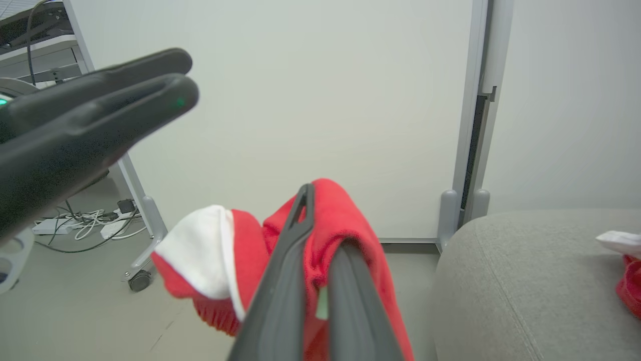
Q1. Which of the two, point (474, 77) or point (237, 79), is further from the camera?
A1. point (237, 79)

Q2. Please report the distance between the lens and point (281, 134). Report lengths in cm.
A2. 65.7

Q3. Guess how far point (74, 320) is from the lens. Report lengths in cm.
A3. 68.7

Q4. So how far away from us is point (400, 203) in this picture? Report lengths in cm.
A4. 69.5

